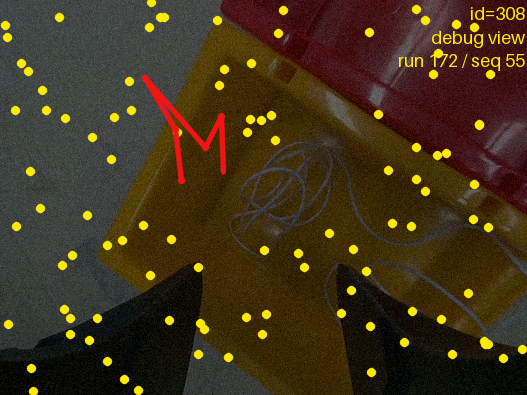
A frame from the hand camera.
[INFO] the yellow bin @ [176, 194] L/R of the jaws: Left
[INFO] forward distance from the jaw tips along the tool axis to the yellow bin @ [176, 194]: 0.040 m
